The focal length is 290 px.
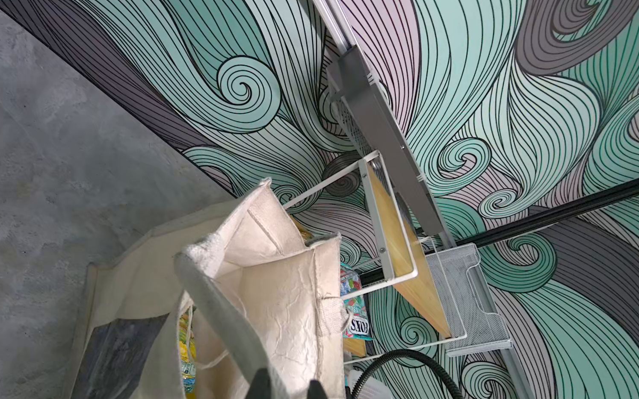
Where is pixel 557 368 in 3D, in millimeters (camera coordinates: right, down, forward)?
(561, 380, 728)

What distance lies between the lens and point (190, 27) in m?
0.478

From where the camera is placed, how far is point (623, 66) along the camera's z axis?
2.047 ft

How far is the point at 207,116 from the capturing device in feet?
1.926

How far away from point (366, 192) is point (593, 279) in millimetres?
725

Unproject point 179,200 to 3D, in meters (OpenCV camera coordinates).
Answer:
(-0.278, 0.002, 0.542)

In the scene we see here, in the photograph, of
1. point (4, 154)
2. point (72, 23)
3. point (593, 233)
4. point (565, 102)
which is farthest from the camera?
point (593, 233)

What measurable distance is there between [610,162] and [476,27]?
21.07 inches

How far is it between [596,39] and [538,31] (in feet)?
0.356

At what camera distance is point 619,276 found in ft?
2.538

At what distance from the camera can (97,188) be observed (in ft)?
1.329

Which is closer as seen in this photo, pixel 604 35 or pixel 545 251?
pixel 604 35

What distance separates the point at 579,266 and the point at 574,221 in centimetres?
12.5

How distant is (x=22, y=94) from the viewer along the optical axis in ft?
1.212

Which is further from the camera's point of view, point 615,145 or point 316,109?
point 615,145

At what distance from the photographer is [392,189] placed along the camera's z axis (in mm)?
528

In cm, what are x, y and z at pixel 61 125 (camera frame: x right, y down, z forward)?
(-38.8, -10.4, 39.8)

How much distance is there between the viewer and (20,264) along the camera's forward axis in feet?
0.941

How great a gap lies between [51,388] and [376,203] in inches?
17.58

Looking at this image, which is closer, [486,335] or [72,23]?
[72,23]

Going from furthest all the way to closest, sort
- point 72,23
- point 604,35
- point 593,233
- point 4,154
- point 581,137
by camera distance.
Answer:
point 593,233, point 581,137, point 604,35, point 72,23, point 4,154

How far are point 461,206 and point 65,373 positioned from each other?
918 millimetres

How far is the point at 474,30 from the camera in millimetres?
544
